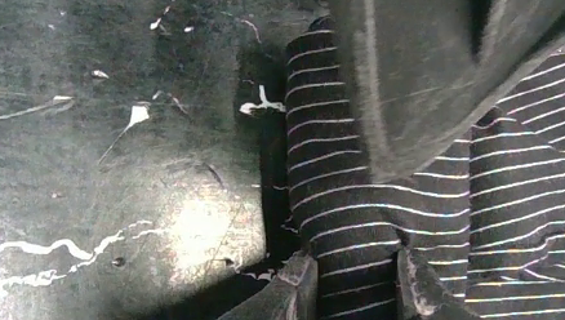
the spot at (x=210, y=163) distance from viewpoint: 6.3 in
the spot at (x=75, y=204) camera depth: 5.8 in
range to the spot at (x=277, y=138): 6.5 in
depth at the spot at (x=526, y=9): 3.1 in
camera-to-spot at (x=521, y=272) distance: 6.6 in
the spot at (x=475, y=235) depth (from camera): 6.3 in
distance from camera to the spot at (x=477, y=236): 6.4 in
